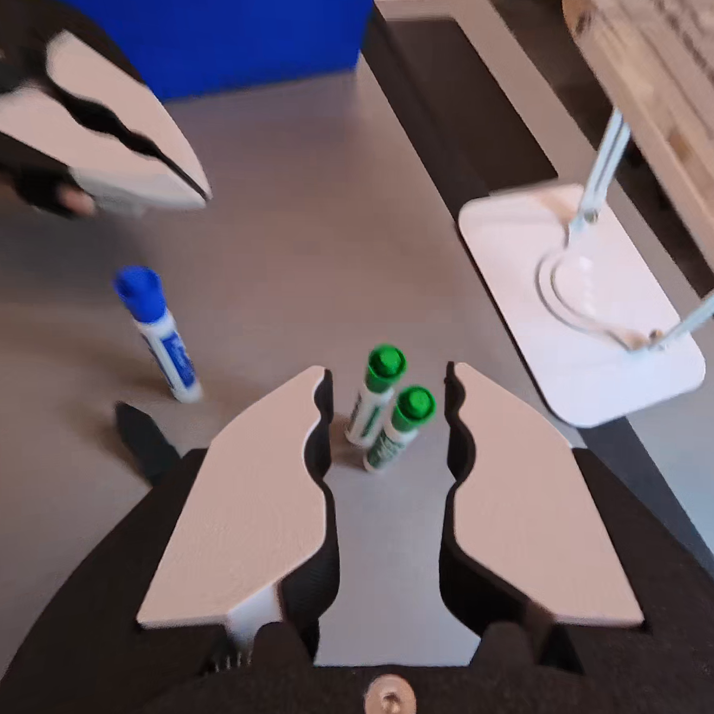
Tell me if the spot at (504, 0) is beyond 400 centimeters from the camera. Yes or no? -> No
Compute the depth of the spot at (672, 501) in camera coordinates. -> 30.6 centimeters
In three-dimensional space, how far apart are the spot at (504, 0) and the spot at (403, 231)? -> 225.7 centimeters
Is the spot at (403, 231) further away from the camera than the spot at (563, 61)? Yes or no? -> No
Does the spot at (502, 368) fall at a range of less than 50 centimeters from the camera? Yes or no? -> Yes
